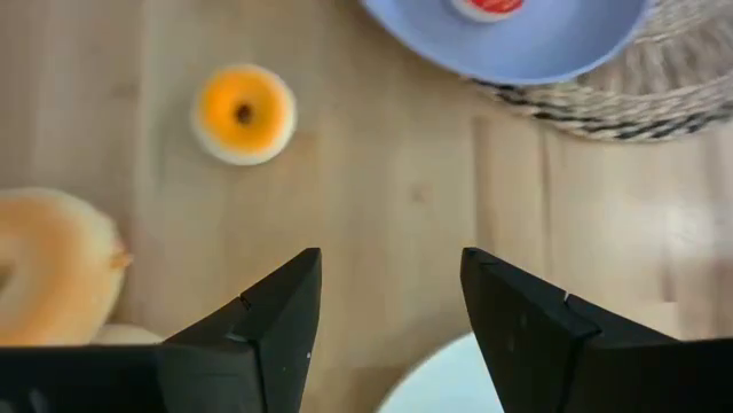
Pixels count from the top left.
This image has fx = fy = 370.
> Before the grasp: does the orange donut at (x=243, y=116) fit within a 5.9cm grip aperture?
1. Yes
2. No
1
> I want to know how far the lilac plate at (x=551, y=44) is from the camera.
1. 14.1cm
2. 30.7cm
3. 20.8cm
3
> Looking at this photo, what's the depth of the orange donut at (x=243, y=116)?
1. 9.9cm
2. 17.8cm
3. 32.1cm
2
